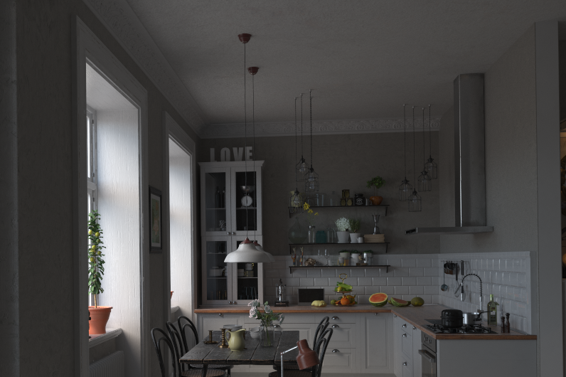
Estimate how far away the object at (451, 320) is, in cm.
526.7
